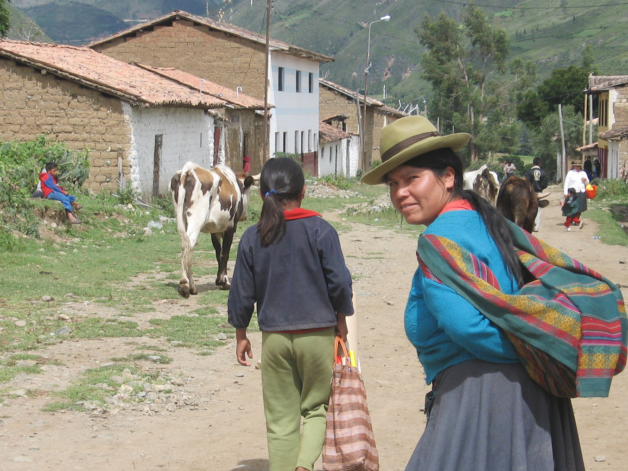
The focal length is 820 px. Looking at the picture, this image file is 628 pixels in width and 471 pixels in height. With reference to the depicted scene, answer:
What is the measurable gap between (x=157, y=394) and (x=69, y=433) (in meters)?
0.99

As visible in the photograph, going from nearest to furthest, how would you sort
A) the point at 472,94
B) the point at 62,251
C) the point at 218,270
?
1. the point at 218,270
2. the point at 62,251
3. the point at 472,94

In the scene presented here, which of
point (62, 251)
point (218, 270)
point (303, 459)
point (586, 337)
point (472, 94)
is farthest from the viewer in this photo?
point (472, 94)

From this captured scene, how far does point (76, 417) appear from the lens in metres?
5.57

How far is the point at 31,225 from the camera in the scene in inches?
537

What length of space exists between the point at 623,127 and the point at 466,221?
1701 inches

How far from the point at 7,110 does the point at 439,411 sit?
20.2 meters

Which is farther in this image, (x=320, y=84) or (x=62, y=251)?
(x=320, y=84)

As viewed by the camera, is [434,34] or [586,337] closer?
[586,337]

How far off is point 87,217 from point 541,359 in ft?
47.9

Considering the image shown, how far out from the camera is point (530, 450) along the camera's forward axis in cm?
247

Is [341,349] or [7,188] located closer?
[341,349]

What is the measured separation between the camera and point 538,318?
2.31 metres

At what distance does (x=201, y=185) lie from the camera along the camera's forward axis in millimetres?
10301

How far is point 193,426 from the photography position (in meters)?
5.61

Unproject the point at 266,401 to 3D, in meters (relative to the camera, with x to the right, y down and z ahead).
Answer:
(-0.24, 0.84, 4.16)

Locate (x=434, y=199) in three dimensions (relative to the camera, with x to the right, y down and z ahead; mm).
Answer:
(393, -118, 2689)

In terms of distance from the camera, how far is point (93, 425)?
5.46 metres

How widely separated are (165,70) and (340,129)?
19169 mm

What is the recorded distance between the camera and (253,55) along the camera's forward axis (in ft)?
114

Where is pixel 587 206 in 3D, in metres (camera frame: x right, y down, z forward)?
(8.79, -0.95, 26.33)

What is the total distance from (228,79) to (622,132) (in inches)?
695

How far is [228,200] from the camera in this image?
1051 cm
